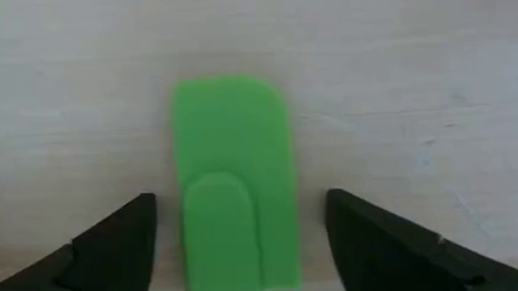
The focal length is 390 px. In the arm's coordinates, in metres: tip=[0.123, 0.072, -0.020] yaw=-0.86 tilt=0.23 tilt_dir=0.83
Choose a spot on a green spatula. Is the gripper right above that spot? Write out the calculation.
Green spatula: at (231, 132)
Where the gripper would land: (237, 204)
Offset right in the picture ~ -0.002 m
Offset up in the picture ~ 0.022 m
Picture right, in the arm's axes = (cos(yaw), sin(yaw)) = (cos(-0.86), sin(-0.86)) = (0.652, -0.758)
Picture up, in the arm's axes = (-sin(yaw), cos(yaw)) = (0.758, 0.652)
Move = offset right * picture right + offset up * picture up = -0.002 * (0.652, -0.758) + 0.022 * (0.758, 0.652) = (0.015, 0.016) m
Target = tip + move = (0.123, 0.072) + (0.015, 0.016) = (0.138, 0.088) m
Distance to move = sqrt(0.015**2 + 0.016**2) = 0.022 m
Lined up (within 0.02 m)? 0.022 >= 0.02, so no
